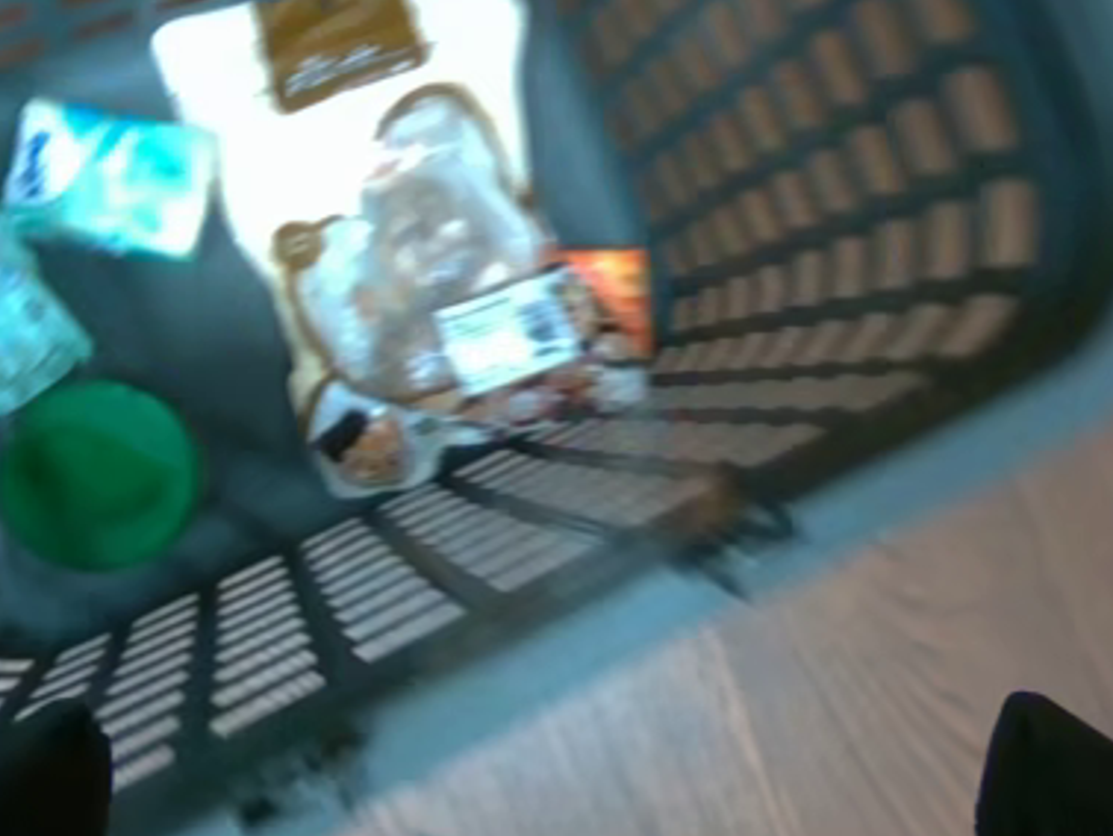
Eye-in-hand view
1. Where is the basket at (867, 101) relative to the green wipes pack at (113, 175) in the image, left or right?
Right.
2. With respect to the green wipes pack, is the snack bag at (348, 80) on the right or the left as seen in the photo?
Right.
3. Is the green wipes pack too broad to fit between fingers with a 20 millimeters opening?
Yes.
